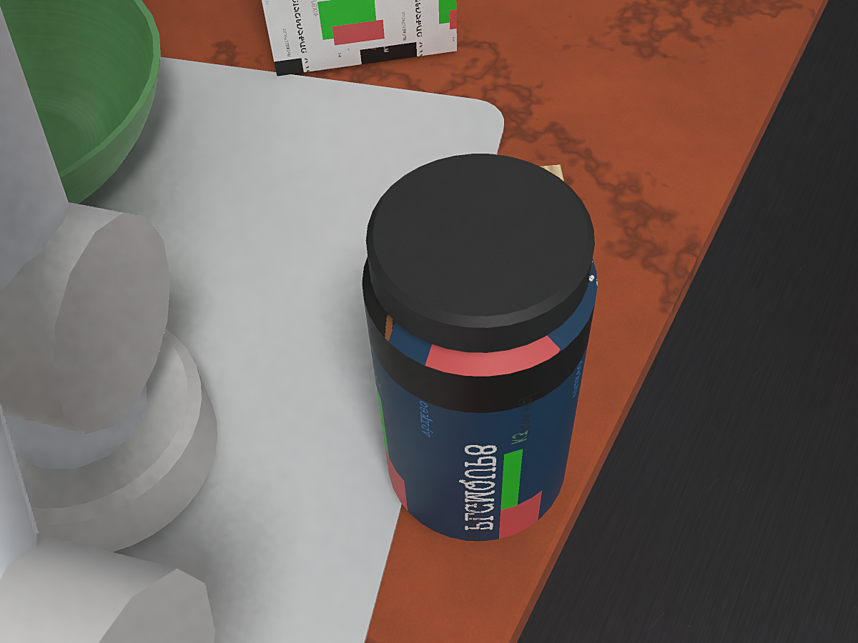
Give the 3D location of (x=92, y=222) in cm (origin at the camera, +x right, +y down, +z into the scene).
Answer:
(-9.3, -2.7, 27.0)

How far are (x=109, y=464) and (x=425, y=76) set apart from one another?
10.20 inches

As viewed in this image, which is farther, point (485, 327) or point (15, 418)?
point (15, 418)

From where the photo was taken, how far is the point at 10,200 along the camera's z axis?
0.246m

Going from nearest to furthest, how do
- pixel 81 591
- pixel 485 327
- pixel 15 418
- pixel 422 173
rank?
pixel 81 591
pixel 485 327
pixel 422 173
pixel 15 418

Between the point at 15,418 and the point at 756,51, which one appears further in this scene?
the point at 756,51

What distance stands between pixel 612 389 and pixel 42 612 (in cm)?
27.8

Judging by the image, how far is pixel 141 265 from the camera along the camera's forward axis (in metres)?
0.294

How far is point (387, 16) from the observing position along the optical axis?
1.557 ft

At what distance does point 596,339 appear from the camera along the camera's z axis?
1.300ft

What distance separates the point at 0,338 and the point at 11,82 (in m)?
0.067

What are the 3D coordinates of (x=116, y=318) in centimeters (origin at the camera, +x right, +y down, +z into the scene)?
(-9.1, -0.1, 28.6)

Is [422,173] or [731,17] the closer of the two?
[422,173]

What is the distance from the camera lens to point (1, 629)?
0.130m

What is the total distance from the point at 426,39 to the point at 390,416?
0.839 feet

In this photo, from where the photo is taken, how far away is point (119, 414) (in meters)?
0.299

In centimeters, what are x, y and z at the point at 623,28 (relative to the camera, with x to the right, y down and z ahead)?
(10.1, -15.2, 50.9)

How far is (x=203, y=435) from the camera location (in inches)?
13.75

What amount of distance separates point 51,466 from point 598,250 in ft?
0.770

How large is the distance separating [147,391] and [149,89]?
0.138 m

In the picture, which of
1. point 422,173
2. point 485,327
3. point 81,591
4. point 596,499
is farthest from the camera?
point 596,499

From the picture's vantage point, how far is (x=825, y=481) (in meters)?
1.223

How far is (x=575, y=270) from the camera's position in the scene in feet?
0.808
